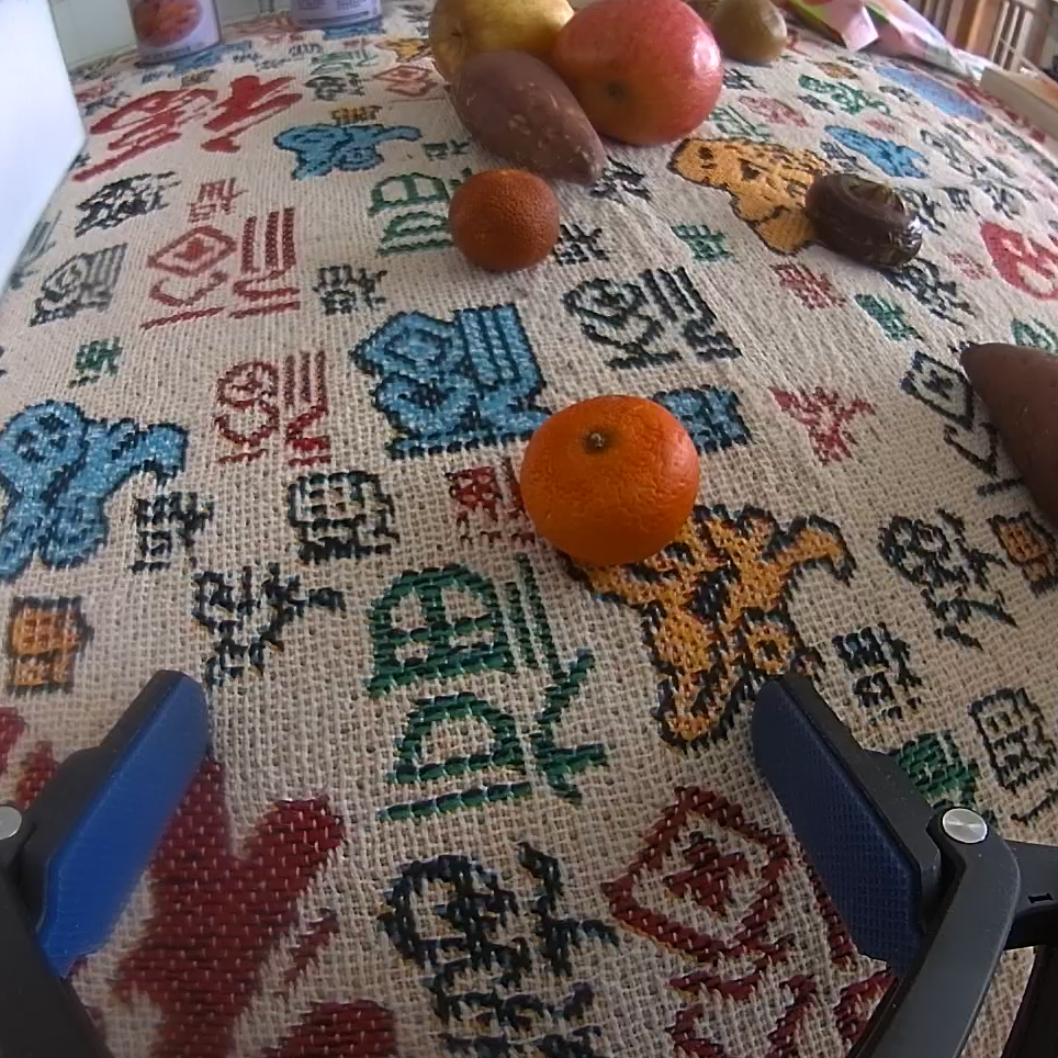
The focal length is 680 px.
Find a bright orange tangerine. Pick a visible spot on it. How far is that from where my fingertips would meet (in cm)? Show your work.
Where the fingertips would meet: at (470, 668), depth ≈ 13.1 cm
Bright orange tangerine: at (610, 479), depth ≈ 11.5 cm
Ahead = object depth − fingertip depth = 11.5 − 13.1 = -1.6 cm
Right of the fingertips ≈ 2.4 cm
Down from the fingertips ≈ -3.7 cm
Total distance = √(ahead² + right² + down²) = √((-1.6)² + 2.4² + (-3.7)²) = 4.7 cm
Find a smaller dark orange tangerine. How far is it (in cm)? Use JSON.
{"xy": [504, 221], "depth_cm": 17.1}
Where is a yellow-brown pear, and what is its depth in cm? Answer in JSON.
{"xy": [493, 12], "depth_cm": 22.9}
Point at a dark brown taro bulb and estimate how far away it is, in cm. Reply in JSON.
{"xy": [863, 221], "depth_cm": 18.5}
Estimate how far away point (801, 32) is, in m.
0.407
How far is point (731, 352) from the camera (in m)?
0.166
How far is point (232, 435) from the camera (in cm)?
15.3
